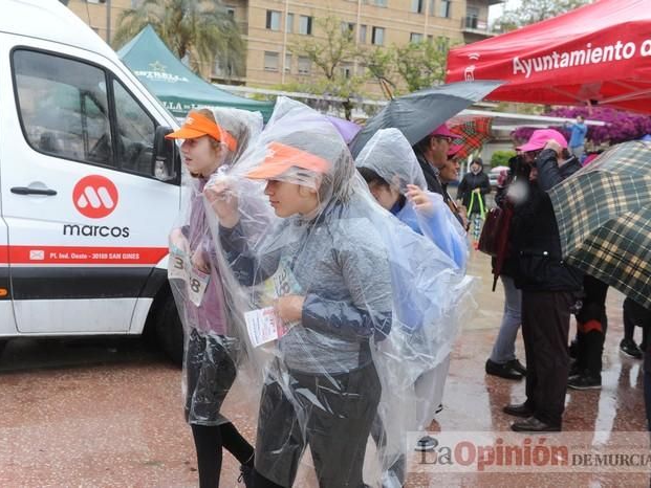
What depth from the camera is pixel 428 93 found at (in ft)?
10.4

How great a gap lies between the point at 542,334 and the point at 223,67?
2814cm

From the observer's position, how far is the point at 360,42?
44711mm

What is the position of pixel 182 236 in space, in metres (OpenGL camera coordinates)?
(-0.60, 0.03, -2.64)

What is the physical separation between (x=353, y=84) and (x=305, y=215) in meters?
24.1

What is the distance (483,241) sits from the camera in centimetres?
425

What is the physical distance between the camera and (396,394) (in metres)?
2.19

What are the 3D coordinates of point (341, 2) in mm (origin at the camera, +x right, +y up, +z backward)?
(1106, 17076, -44467)

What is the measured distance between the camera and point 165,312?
4413mm

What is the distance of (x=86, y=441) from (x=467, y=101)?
8.68ft

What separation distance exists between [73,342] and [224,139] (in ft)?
10.8

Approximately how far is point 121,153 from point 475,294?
8.61 feet

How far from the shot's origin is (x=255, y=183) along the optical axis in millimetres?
2288

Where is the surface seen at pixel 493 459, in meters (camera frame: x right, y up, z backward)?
(0.93, -1.20, -3.52)

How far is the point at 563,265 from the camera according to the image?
357cm

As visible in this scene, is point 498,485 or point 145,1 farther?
point 145,1

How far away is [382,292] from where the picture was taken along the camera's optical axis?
1.93 meters

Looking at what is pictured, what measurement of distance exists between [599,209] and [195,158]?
149 centimetres

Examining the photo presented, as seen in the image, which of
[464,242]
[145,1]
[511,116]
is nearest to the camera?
[464,242]

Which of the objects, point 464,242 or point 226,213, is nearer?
point 226,213

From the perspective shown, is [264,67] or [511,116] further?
[264,67]

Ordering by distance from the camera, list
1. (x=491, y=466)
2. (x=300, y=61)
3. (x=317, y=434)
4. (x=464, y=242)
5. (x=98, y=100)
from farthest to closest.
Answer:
(x=300, y=61) > (x=98, y=100) > (x=491, y=466) > (x=464, y=242) > (x=317, y=434)

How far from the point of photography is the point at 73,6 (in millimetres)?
33123
